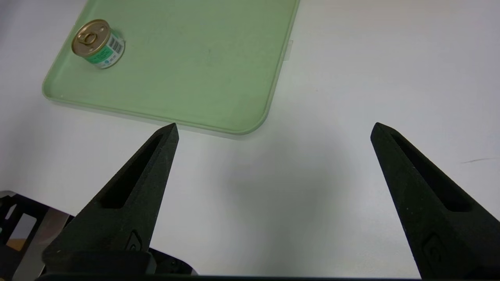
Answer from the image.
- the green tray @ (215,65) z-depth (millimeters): 334
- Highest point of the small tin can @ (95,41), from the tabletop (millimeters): 36
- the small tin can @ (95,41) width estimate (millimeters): 76
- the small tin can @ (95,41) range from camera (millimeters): 366
